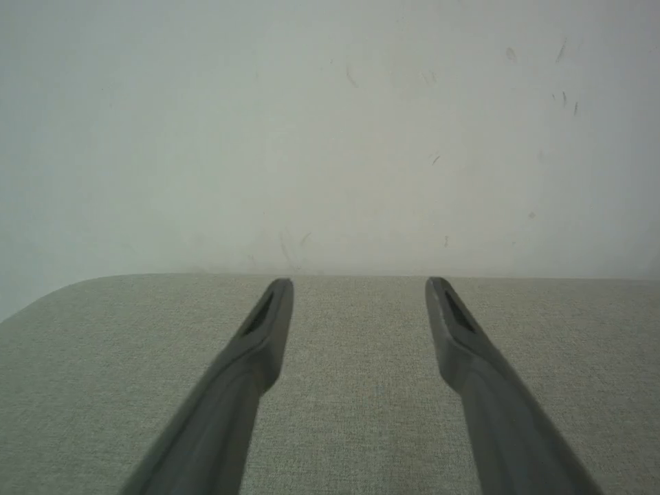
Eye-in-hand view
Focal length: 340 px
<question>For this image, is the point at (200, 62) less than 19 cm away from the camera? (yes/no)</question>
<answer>No.</answer>
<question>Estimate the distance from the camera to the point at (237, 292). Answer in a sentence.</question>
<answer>Its depth is about 41.2 cm.</answer>
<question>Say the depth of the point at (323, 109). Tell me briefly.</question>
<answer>About 43.7 cm.</answer>
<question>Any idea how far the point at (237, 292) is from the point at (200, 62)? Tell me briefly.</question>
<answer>Roughly 28.8 cm.</answer>
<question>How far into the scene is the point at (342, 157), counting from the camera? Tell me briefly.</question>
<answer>Approximately 46.5 cm.</answer>
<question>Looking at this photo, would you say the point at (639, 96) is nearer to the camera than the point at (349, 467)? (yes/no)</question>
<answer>No.</answer>
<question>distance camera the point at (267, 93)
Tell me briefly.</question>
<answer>Somewhere near 43.7 cm.</answer>
